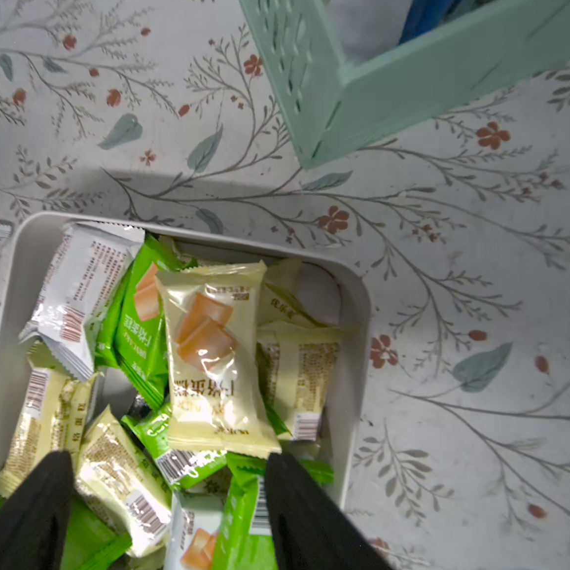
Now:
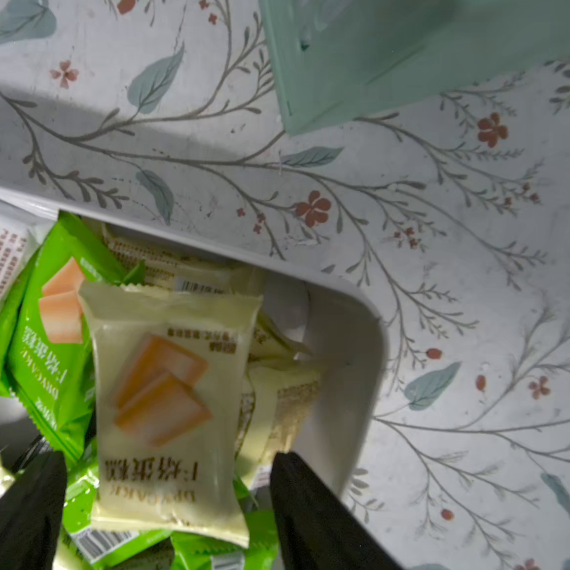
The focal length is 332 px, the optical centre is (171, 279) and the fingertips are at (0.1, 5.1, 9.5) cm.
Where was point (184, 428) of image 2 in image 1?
[222, 355]
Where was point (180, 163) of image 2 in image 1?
[225, 201]
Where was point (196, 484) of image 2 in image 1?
[234, 398]
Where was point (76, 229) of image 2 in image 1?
[155, 245]
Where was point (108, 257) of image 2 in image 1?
[175, 261]
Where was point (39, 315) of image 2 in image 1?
[134, 305]
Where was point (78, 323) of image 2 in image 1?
[156, 303]
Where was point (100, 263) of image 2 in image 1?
[168, 261]
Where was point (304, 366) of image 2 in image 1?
[325, 330]
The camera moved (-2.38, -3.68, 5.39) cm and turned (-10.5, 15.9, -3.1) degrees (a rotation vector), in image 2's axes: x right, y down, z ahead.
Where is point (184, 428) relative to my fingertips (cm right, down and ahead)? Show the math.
In image 1: (222, 355)
Lens distortion: small
With the camera's turn undone = (222, 355) rotated by (10.5, -15.9, 3.1) degrees = (126, 293)
Parallax in y = 293 - 428 = -135 px
Pixels from centre = 293 - 279 = 14 px
Depth = (focal length * move down - pixels from centre * move ahead) / parallax = (332 * (-3.68) - 14 * 5.39) / (-135) = (-1221.76 - 75.46) / (-135) = -1297.22 / (-135) = 9.6 cm
Right of the camera: about 0.4 cm
Down from the camera: about 4.0 cm
From the fingertips = (right, down, depth) - fingertips = (0.4, 4.0, 9.6) - (0.1, 5.1, 9.5) = (0.3, -1.1, 0.1) cm
Between the fingers? maybe
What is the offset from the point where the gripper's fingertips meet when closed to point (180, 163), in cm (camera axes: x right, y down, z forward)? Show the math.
In image 1: (225, 201)
Lens distortion: small
With the camera's turn undone = (225, 201) rotated by (10.5, -15.9, 3.1) degrees = (139, 134)
Parallax in x = 139 - 180 = -41 px
Pixels from centre = 139 - 171 = -32 px
Depth = (focal length * move right - pixels from centre * move ahead) / parallax = (332 * (-2.38) - (-32) * 5.39) / (-41) = (-790.16 - (-172.48)) / (-41) = -617.68 / (-41) = 15.1 cm
Right of the camera: about 0.4 cm
Down from the camera: about -4.9 cm
From the fingertips = (right, down, depth) - fingertips = (0.4, -4.9, 15.1) - (0.1, 5.1, 9.5) = (0.3, -10.0, 5.6) cm
Between the fingers? no
